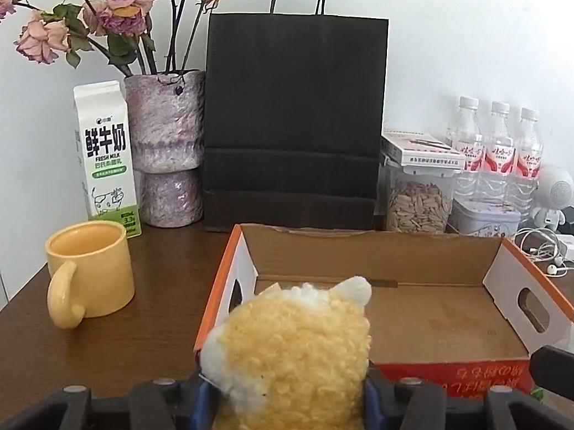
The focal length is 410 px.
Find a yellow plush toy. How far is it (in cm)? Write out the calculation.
Pixel: (291, 363)
Edges: (209, 372), (363, 379)
Size in the image = sqrt((363 - 209)**2 + (379 - 372)**2) = 154 px
Physical size ~ 4.4 cm
Distance = focal length * physical size / size in the image = 410 * 4.4 / 154 = 11.7 cm
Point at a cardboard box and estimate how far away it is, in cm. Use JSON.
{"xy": [402, 329], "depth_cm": 41.2}
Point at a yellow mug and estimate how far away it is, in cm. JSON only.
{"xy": [92, 273], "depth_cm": 38.6}
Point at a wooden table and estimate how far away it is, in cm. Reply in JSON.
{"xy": [14, 351], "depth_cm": 34.7}
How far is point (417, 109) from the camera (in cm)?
64.1
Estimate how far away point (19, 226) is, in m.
0.757
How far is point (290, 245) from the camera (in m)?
0.471
